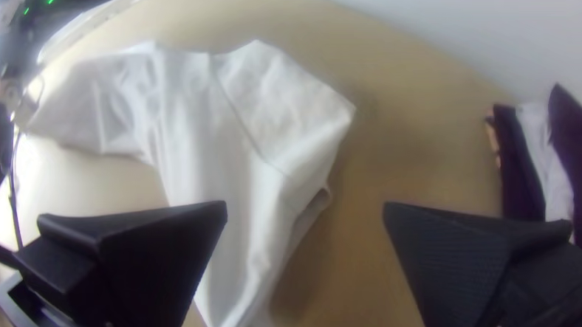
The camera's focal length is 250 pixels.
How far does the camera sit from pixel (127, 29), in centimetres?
around 47.2 centimetres

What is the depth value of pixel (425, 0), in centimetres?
around 44.5 centimetres

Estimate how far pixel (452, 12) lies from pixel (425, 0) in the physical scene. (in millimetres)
around 73 millimetres

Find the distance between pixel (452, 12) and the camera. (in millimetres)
around 420 millimetres

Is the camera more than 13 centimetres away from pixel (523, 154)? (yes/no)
yes

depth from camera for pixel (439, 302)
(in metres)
around 0.062 metres

